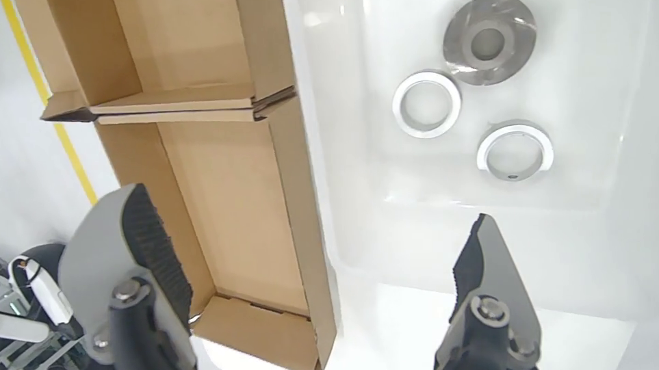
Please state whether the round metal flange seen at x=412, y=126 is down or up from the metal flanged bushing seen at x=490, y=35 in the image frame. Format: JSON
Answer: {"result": "down"}
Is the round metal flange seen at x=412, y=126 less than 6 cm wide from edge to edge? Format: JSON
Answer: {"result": true}
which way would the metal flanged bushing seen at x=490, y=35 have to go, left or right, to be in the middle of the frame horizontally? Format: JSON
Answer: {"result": "left"}
